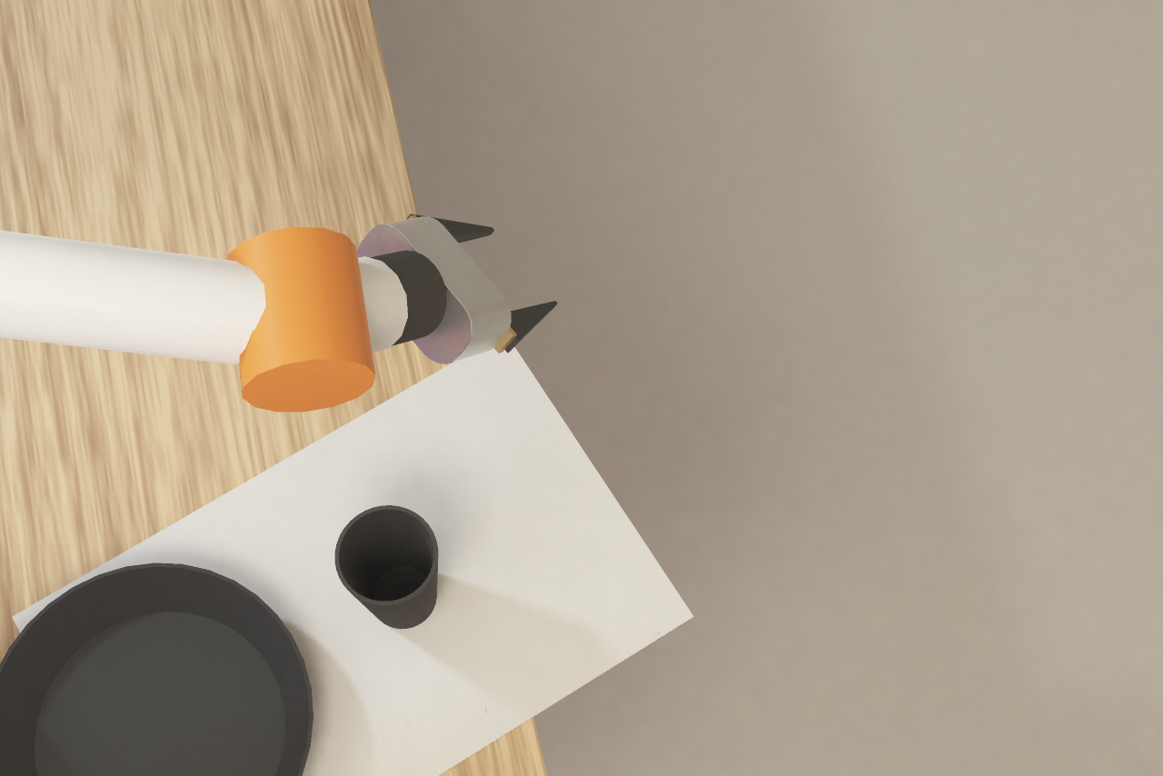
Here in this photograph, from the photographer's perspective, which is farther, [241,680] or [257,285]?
[241,680]

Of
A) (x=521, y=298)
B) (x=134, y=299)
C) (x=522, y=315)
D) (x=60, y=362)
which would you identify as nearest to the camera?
(x=134, y=299)

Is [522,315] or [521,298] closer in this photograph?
[522,315]

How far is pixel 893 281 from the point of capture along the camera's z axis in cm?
222.9

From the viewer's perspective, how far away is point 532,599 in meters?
1.391

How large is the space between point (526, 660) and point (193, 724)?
0.824 ft

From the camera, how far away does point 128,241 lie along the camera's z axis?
4.944 ft

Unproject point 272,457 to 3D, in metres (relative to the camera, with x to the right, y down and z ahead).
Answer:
(-0.243, 0.055, 1.437)

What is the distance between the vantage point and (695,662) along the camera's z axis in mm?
2062

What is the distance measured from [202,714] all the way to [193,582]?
0.098 metres

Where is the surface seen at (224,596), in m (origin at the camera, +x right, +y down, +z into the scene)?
(-0.266, 0.156, 1.364)

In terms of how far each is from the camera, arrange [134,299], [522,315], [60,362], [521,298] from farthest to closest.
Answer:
1. [521,298]
2. [60,362]
3. [522,315]
4. [134,299]

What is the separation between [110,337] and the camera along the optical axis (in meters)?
1.082

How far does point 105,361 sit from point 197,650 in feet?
0.837

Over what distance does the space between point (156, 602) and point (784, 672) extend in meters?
0.886

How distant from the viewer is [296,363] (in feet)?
3.542

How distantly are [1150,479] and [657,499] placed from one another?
0.577m

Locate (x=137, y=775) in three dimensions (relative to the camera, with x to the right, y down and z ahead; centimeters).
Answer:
(-32.6, 28.5, 134.3)

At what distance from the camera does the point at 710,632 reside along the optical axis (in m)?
2.075

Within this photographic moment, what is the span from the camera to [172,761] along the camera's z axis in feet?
4.417

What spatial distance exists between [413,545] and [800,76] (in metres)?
1.180

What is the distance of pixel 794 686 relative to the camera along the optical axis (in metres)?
2.051

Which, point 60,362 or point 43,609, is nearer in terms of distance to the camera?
point 43,609
